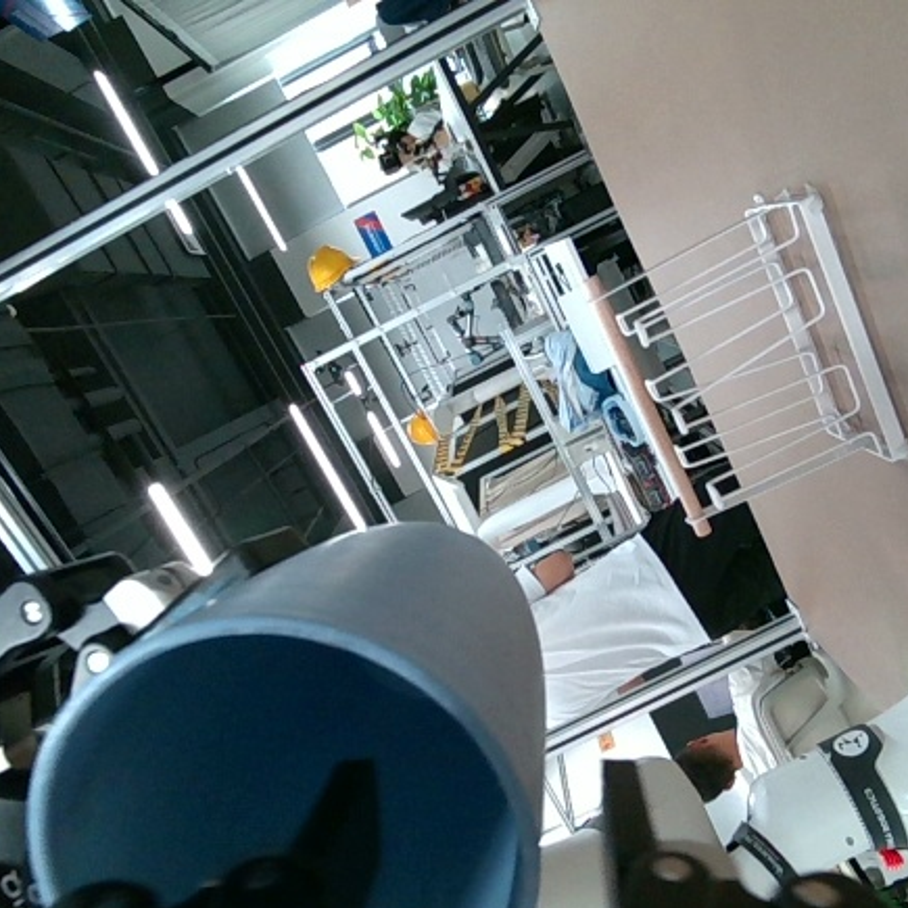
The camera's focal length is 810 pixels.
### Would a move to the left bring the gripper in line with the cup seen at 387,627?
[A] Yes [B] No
A

